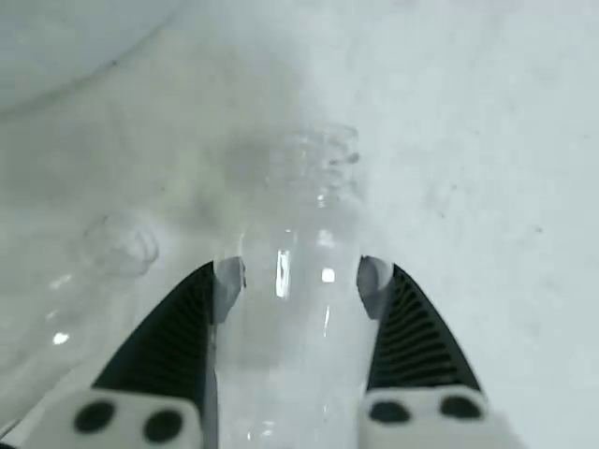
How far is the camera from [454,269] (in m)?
0.150

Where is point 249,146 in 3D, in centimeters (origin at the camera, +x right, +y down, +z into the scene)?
(-1.8, -2.4, 13.0)

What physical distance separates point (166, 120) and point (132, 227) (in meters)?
0.037

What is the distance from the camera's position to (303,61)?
0.122 meters

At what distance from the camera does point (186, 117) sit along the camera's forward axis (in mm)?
126

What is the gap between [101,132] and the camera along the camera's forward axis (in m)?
0.126

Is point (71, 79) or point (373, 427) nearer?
point (373, 427)

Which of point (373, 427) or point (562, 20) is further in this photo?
point (562, 20)

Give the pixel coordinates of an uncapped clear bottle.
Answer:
(304, 271)

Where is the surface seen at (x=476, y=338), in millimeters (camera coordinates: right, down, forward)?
(64, 43, 160)

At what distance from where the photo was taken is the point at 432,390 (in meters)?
0.083

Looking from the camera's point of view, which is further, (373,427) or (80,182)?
(80,182)

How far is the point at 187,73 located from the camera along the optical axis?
12.2cm

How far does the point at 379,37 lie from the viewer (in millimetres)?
121

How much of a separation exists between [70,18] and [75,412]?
0.331 feet

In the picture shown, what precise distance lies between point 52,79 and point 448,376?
129mm

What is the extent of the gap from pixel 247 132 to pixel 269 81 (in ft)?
0.053

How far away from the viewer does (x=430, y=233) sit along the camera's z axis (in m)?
0.144
